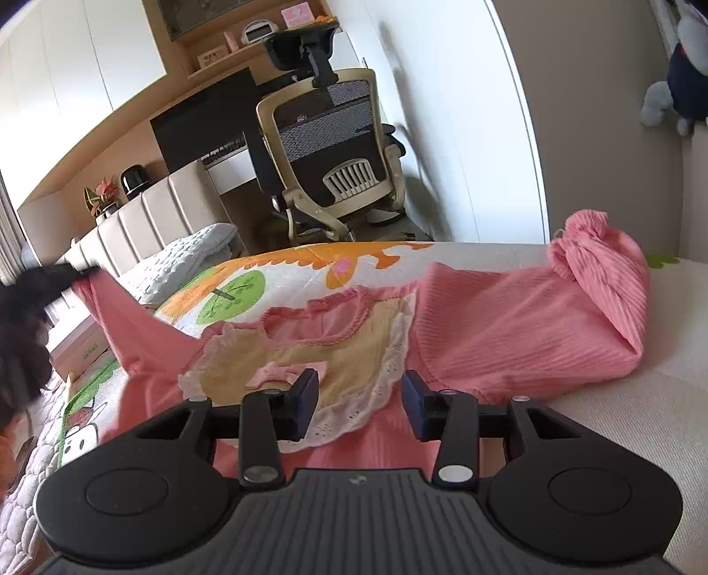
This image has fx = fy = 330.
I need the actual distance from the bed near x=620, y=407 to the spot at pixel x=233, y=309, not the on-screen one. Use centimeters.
47.2 centimetres
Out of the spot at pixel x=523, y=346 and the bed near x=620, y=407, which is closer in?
The bed near x=620, y=407
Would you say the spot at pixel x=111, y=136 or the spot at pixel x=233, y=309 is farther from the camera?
The spot at pixel x=111, y=136
